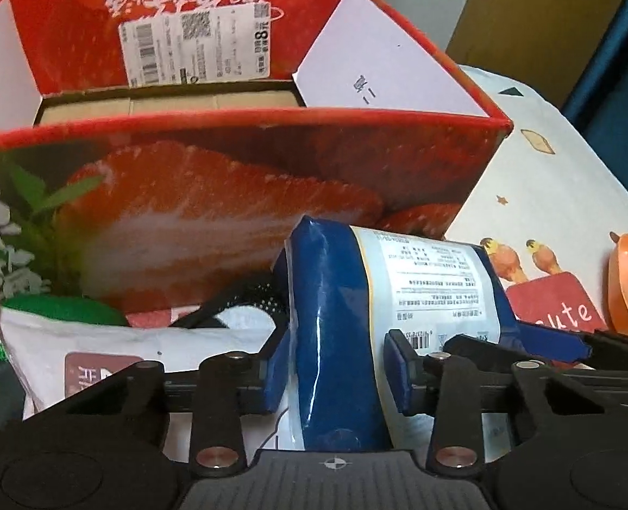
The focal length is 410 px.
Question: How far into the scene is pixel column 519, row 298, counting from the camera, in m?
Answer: About 0.281 m.

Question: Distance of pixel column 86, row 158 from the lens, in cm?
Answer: About 12.6 cm.

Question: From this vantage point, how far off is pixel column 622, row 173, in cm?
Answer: About 46.0 cm.

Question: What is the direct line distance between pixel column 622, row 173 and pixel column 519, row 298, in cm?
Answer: About 37.6 cm.

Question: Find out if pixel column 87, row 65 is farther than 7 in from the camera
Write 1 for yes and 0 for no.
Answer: 1

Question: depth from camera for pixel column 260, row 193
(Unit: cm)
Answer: About 16.9 cm.

